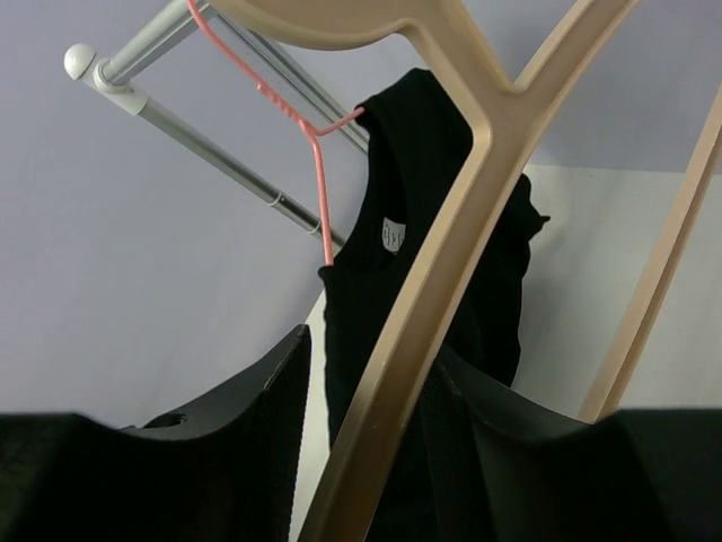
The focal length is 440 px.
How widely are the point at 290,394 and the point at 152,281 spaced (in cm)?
71.6

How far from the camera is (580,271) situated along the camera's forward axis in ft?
1.857

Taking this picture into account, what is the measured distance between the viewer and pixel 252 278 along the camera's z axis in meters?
0.844

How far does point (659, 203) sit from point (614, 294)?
5.01 inches

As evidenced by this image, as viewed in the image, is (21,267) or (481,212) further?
(21,267)

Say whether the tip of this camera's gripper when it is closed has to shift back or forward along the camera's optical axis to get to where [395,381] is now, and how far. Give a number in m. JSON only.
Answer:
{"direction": "back", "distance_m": 0.047}

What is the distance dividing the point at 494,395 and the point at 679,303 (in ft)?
1.653

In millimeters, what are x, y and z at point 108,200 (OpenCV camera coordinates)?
(-390, -114, 665)

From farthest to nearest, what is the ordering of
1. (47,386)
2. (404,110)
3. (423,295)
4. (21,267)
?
1. (47,386)
2. (21,267)
3. (404,110)
4. (423,295)

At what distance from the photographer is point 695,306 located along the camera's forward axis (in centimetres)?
46.5

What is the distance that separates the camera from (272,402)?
8.6cm

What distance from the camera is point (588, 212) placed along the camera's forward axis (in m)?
0.594

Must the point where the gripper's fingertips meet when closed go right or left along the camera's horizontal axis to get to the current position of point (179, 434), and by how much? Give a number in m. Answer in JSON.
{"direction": "left", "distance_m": 0.024}

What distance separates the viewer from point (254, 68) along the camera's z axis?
0.747 m

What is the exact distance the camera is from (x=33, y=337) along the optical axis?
649 millimetres

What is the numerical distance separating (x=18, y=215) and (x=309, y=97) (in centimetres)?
49.2

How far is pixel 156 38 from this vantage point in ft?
0.909

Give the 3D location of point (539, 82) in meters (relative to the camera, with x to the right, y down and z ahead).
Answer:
(0.046, -0.051, 0.116)

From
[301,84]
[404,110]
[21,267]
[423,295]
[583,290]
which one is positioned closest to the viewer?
[423,295]

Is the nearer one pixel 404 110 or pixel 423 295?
pixel 423 295

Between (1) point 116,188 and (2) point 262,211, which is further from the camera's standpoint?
(2) point 262,211

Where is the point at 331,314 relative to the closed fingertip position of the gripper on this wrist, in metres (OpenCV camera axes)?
(-0.017, 0.002, 0.095)

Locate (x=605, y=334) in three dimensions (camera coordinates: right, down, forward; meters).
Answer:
(0.280, 0.069, 0.512)

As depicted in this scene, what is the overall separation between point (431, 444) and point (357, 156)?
862mm

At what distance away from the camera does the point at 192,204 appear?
742 millimetres

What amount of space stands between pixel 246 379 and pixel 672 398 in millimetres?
496

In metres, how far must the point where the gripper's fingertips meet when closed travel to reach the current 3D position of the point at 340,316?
0.096
